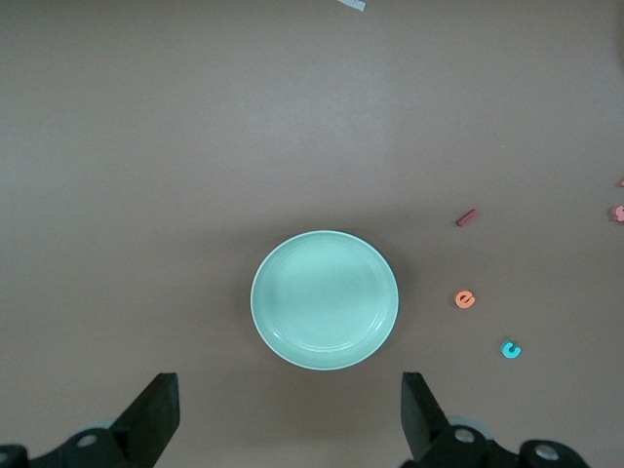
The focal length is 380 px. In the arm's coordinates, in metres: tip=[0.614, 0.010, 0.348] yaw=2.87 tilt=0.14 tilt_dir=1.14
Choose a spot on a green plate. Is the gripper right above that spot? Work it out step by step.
Green plate: pixel (324, 290)
Going straight down, the gripper lands at: (312, 230)
Error right in the image ≈ 0.015 m
Error up in the image ≈ -0.089 m
Image right, in the arm's axes = (cos(yaw), sin(yaw)) = (cos(2.87), sin(2.87)) = (-0.963, 0.268)
Image up, in the arm's axes = (-sin(yaw), cos(yaw)) = (-0.268, -0.963)
Move = error right · image right + error up · image up = 0.015 · (-0.963, 0.268) + (-0.089) · (-0.268, -0.963) = (0.009, 0.090) m
Goal = tip + move = (0.614, 0.010) + (0.009, 0.090) = (0.623, 0.100) m
Length of the move = √(0.009² + 0.090²) = 0.090 m
Lined up (within 0.02 m)? 0.090 ≥ 0.02, so no
